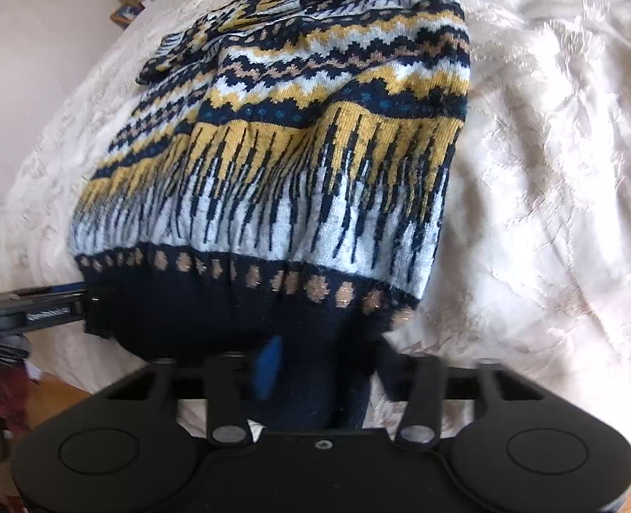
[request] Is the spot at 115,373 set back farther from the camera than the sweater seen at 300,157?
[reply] Yep
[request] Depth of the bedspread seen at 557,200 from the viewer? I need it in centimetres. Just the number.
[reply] 11.5
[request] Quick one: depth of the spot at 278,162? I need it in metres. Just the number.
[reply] 0.185
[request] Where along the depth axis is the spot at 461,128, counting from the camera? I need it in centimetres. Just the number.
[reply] 13.5
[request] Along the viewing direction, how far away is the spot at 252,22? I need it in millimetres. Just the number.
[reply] 260
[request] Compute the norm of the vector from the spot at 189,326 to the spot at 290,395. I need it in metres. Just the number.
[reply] 0.082
